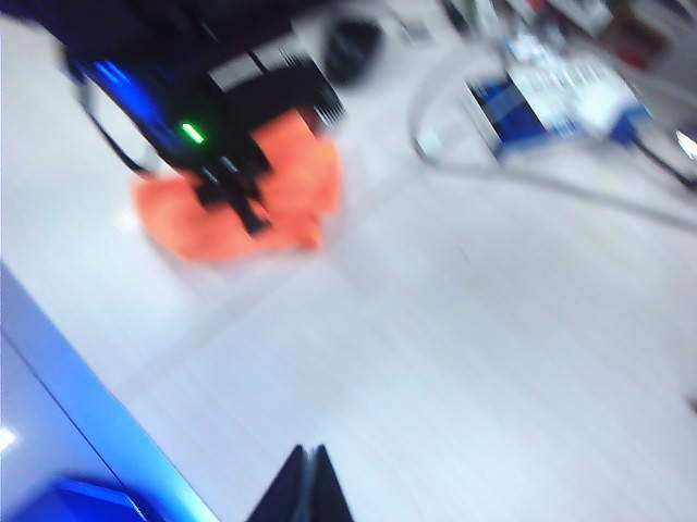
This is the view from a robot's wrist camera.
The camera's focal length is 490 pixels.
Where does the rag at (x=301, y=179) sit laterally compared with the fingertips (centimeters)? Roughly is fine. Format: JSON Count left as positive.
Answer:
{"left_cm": 4}
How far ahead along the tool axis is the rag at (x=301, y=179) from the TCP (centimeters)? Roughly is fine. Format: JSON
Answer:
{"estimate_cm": 31}
